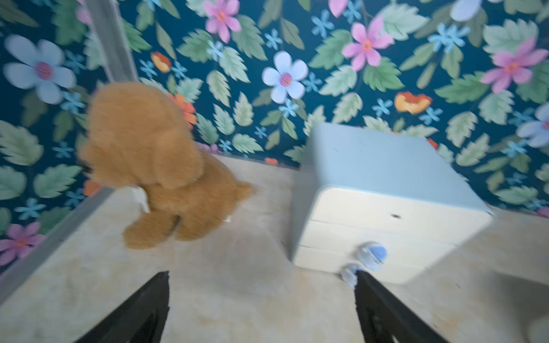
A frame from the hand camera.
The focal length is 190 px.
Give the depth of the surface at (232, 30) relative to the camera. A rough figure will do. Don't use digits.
Thirty-five centimetres
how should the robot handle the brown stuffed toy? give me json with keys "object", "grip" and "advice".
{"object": "brown stuffed toy", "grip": "gentle", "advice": "close the fingers around the soft body, squeeze lightly and lift slowly"}
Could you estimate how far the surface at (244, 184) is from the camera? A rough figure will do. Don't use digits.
Thirty-four centimetres
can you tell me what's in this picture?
a brown plush toy and a small white and grey drawer unit sit on a pale surface in front of a dark blue floral backdrop, with two dark gripper fingers at the bottom edge.
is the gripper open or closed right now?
the gripper looks open, with a wide gap between its two dark fingers.
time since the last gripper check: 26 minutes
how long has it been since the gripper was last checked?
26 minutes
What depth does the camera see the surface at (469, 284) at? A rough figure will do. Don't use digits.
Thirty centimetres
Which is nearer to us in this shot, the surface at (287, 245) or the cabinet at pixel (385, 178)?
The cabinet at pixel (385, 178)
